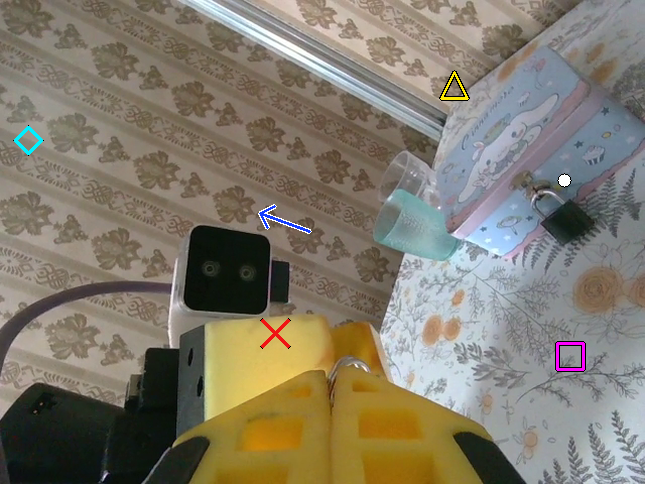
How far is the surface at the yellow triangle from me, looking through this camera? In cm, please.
71.4 cm
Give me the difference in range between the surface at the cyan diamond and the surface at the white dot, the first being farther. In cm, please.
24.8 cm
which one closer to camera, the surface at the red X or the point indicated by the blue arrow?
the surface at the red X
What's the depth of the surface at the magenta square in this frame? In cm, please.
30.7 cm
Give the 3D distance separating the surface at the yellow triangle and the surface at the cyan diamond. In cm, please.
71.1 cm
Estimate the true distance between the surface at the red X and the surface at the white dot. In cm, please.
33.9 cm
